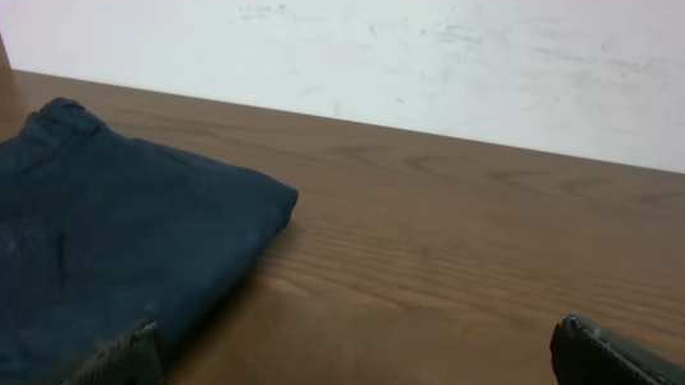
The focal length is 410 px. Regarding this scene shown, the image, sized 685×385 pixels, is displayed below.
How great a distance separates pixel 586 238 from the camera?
0.428 metres

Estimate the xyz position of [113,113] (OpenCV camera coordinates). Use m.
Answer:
(-0.298, -0.103, 0.549)

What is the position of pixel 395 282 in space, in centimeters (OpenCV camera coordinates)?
(4.5, 7.5, 34.4)

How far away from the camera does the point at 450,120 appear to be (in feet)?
1.951

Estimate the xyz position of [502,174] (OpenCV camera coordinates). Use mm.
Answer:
(209, -23, 529)

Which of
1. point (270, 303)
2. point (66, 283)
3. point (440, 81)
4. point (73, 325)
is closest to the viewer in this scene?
point (73, 325)

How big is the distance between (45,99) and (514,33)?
62.2 centimetres

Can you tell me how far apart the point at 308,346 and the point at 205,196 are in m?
0.124

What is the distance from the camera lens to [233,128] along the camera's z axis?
1.808 ft

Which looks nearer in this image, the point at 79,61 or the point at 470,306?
the point at 470,306

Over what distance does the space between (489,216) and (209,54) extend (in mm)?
440

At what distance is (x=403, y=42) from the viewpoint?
1.797 ft

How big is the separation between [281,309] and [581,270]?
0.936 feet

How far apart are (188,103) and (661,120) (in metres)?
0.673

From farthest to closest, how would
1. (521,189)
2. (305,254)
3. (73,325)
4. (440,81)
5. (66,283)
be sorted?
(440,81) → (521,189) → (305,254) → (66,283) → (73,325)

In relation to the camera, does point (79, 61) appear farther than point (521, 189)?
Yes

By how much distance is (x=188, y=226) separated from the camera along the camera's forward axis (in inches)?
10.24

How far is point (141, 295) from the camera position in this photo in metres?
0.211

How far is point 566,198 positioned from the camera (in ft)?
1.619

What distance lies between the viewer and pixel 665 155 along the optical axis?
22.97 inches

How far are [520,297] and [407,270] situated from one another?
0.324 feet

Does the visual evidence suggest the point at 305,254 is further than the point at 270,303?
Yes

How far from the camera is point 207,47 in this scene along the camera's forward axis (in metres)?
0.588
